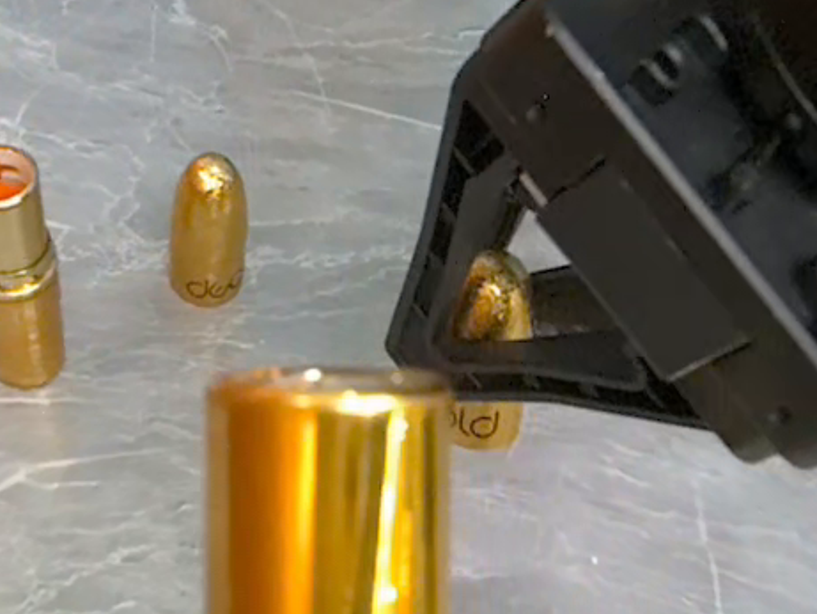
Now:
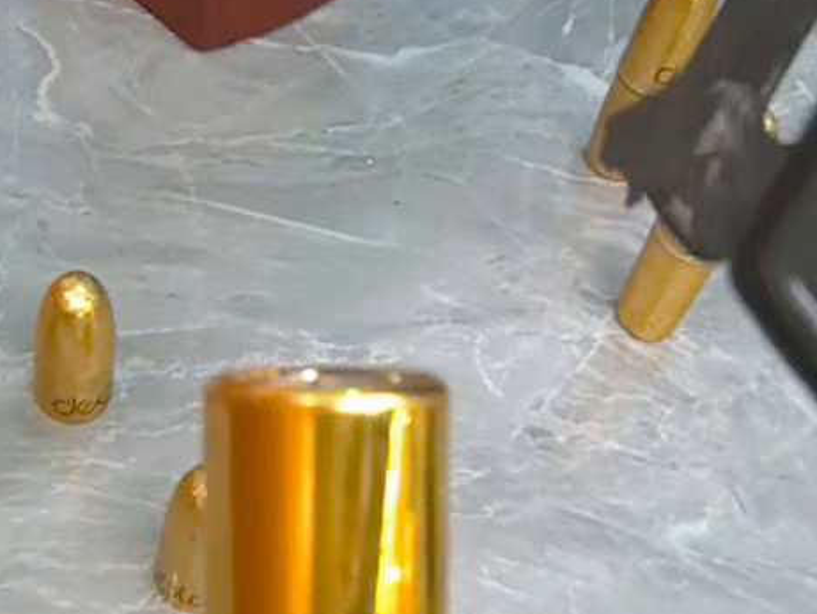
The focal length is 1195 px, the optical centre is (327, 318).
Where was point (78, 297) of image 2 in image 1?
[213, 177]
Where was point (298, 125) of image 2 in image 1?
[428, 29]
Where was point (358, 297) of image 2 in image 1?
hidden
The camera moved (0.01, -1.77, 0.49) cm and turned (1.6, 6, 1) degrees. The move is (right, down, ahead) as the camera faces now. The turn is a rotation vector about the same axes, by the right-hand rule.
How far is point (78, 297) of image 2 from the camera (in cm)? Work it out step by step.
Match in image 1: (213, 177)
Lens distortion: small, but non-square pixels can throw off triangulation
Depth by eye ≈ 26.6 cm
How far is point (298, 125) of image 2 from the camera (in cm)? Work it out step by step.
Match in image 1: (428, 29)
Lens distortion: small, but non-square pixels can throw off triangulation
Depth by eye ≈ 36.5 cm
